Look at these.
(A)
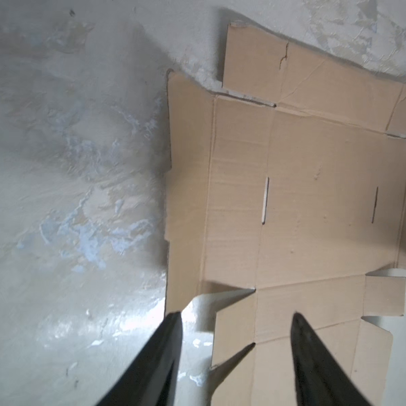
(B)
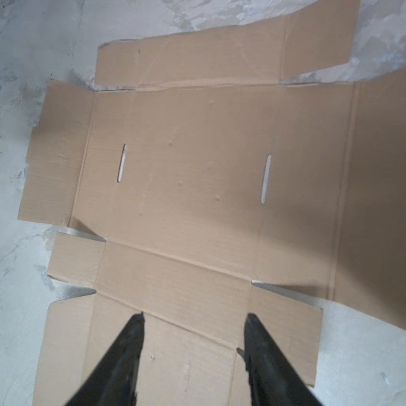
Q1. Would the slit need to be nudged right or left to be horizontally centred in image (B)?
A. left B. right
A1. A.

